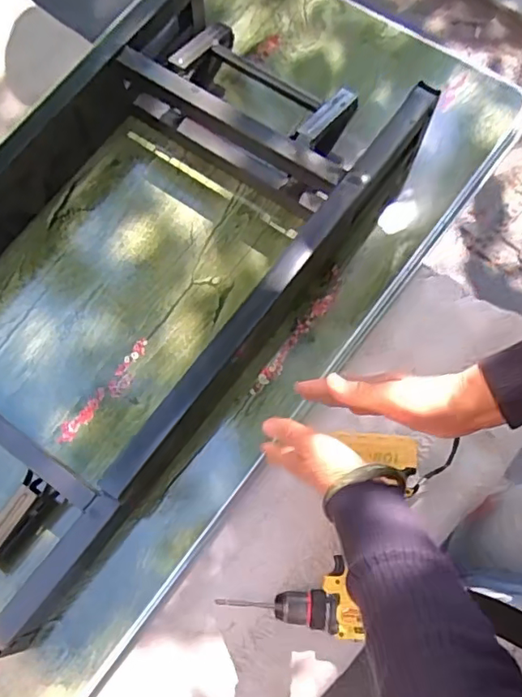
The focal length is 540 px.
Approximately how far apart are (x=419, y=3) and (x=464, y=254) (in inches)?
32.96

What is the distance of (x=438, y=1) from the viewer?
6.347 ft

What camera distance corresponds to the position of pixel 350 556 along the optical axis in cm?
36.9

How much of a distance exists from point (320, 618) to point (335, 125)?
64.1 cm

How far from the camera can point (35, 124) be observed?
76.1 centimetres

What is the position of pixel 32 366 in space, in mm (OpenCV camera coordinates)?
(-307, 28, 705)

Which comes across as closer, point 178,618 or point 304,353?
point 178,618

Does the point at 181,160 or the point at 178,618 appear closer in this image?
the point at 178,618

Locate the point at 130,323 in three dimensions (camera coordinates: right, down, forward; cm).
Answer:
(-17.9, -2.7, 73.6)

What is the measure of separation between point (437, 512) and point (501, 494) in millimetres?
105

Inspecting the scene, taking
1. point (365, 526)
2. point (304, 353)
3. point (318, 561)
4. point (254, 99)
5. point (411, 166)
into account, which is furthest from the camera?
point (254, 99)

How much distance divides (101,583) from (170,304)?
1.231 ft

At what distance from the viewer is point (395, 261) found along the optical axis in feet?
2.616

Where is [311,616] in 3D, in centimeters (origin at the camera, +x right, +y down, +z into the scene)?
(6.1, 31.6, 58.7)

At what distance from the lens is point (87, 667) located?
0.541 m

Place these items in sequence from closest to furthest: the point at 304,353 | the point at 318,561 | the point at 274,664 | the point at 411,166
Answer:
the point at 274,664, the point at 318,561, the point at 304,353, the point at 411,166

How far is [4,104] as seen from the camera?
943 mm

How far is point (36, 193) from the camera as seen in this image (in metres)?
0.800

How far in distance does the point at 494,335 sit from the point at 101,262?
547 millimetres

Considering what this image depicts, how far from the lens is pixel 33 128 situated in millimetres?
756

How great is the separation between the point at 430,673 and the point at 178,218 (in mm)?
679

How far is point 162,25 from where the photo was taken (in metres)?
0.883

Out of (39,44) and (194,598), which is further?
(39,44)
